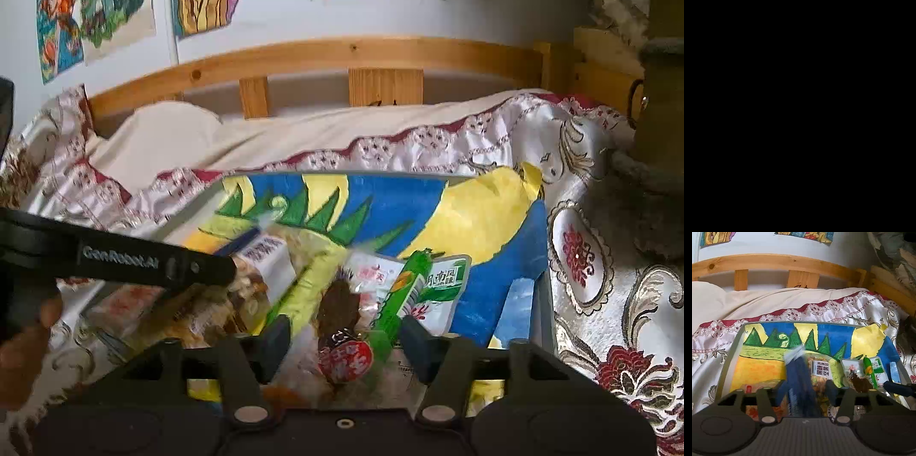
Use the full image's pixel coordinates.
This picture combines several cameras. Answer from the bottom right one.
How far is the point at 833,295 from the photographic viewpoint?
409 millimetres

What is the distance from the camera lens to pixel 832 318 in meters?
0.347

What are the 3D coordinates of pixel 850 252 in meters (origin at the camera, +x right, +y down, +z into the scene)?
(0.213, -0.432, 0.453)

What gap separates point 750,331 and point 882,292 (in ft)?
1.723

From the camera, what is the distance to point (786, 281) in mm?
429

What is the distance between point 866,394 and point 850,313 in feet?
1.064

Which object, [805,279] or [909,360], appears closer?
[909,360]

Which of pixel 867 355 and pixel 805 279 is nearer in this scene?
pixel 867 355

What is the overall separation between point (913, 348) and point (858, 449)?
1.168ft

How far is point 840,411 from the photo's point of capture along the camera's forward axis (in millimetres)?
64

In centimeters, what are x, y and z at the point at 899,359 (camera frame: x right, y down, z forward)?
(21.6, 3.1, 22.8)

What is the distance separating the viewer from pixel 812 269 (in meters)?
0.415

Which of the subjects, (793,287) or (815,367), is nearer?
(815,367)

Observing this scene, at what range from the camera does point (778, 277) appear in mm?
410

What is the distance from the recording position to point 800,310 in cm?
34.3

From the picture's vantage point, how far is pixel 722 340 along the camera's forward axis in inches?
9.87

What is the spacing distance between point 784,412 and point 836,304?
0.351 metres
